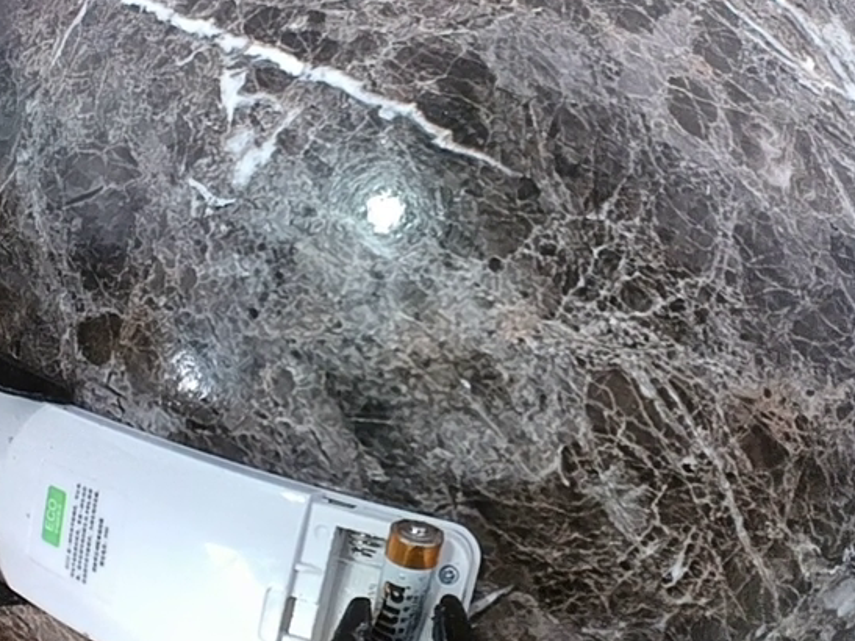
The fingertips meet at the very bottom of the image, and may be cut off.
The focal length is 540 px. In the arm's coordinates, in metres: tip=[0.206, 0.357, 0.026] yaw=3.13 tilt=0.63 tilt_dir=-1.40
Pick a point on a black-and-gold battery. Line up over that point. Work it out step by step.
Black-and-gold battery: pixel (405, 583)
Going straight down, the gripper lands at: (404, 618)
Gap right in the image ≈ 0.001 m
Gap up in the image ≈ 0.008 m
Image right, in the arm's axes = (cos(yaw), sin(yaw)) = (cos(3.13), sin(3.13)) = (-1.000, 0.012)
Image up, in the arm's axes = (-sin(yaw), cos(yaw)) = (-0.012, -1.000)
Move = gap right · image right + gap up · image up = 0.001 · (-1.000, 0.012) + 0.008 · (-0.012, -1.000) = (-0.001, -0.008) m
Target = tip + move = (0.206, 0.357) + (-0.001, -0.008) = (0.205, 0.349) m
Length of the move = √((-0.001)² + (-0.008)²) = 0.008 m
Already lined up (within 0.02 m)? 0.008 < 0.02, so yes
